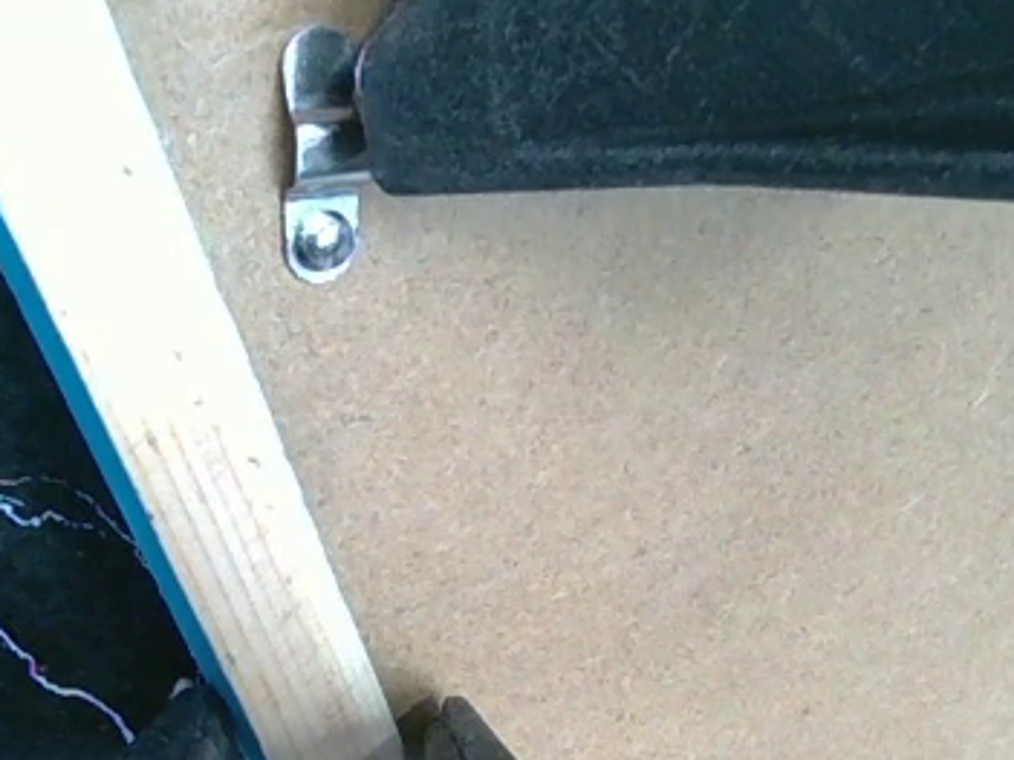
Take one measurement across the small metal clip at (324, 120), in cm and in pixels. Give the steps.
Real span ≈ 2.3 cm
Endpoints: (323, 27), (327, 281)
Apparent span = sqrt((327 - 323)^2 + (281 - 27)^2) = 254 px
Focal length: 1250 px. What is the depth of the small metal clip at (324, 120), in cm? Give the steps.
Depth = focal length * real span / apparent span = 1250 * 2.3 / 254 = 11.3 cm
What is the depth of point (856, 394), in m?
0.16
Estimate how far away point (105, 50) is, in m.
0.10
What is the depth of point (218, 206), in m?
0.11
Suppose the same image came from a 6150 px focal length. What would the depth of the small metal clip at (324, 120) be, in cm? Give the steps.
Depth = focal length * real span / apparent span = 6150 * 2.3 / 254 = 55.7 cm
